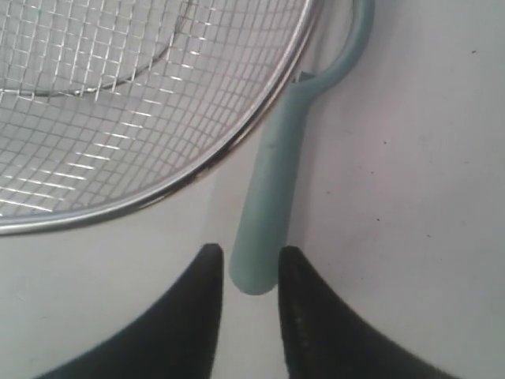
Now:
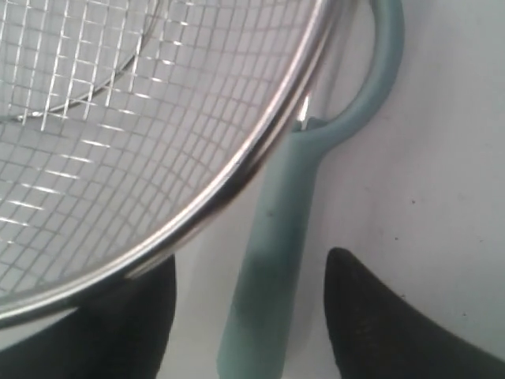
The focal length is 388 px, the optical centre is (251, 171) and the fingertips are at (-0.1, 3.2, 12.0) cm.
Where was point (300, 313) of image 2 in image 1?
[295, 232]
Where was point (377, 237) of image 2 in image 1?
[356, 171]
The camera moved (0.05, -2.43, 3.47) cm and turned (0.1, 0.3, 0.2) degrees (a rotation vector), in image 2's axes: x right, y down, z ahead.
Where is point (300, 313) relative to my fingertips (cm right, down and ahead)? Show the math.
Same point in image 1: (295, 232)
Lens distortion: small
Without the rotation = (295, 232) rotated by (-0.1, -0.3, -0.2) degrees = (293, 233)
Shift in y = 233 - 313 = -80 px
Pixels from centre = 233 - 171 = 62 px
Depth = (focal length * move down - pixels from centre * move ahead) / shift = (388 * (-2.43) - 62 * 3.47) / (-80) = (-942.84 - 215.14) / (-80) = -1157.98 / (-80) = 14.5 cm
Right of the camera = (x - centre x) * depth / focal length = (300 - 251) * 14.5 / 388 = 1.8 cm
Down from the camera = (y - centre y) * depth / focal length = (313 - 171) * 14.5 / 388 = 5.3 cm
From the fingertips = (right, down, depth) - fingertips = (1.8, 5.3, 14.5) - (-0.1, 3.2, 12.0) = (1.9, 2.1, 2.5) cm
Is that point where the fingertips would close? no
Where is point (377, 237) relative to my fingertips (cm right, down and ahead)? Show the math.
Same point in image 1: (356, 171)
Lens distortion: small
Without the rotation = (356, 171) rotated by (-0.1, -0.3, -0.2) degrees = (354, 171)
Shift in y = 171 - 237 = -66 px
Pixels from centre = 171 - 171 = 0 px
Depth = (focal length * move down - pixels from centre * move ahead) / shift = (388 * (-2.43) - 0 * 3.47) / (-66) = (-942.84 - 0) / (-66) = -942.84 / (-66) = 14.3 cm
Right of the camera = (x - centre x) * depth / focal length = (377 - 251) * 14.3 / 388 = 4.6 cm
Down from the camera = (y - centre y) * depth / focal length = (237 - 171) * 14.3 / 388 = 2.4 cm
From the fingertips = (right, down, depth) - fingertips = (4.6, 2.4, 14.3) - (-0.1, 3.2, 12.0) = (4.7, -0.8, 2.3) cm
Is that point where the fingertips would close? no
